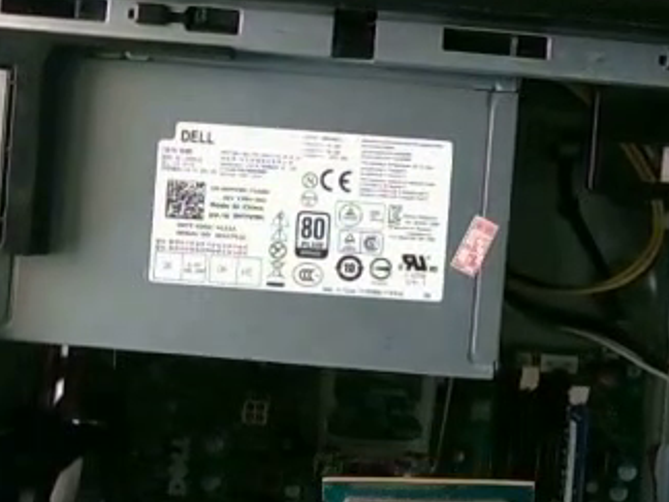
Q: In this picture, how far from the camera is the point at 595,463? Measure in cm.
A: 35
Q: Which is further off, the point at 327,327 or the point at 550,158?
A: point at 550,158
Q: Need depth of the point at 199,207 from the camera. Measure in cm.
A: 22
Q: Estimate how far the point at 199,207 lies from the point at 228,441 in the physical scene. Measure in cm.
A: 17
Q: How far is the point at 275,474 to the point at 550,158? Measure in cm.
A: 18
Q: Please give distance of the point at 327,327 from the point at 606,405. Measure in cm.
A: 19
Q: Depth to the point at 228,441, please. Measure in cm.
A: 36
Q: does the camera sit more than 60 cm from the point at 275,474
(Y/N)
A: N
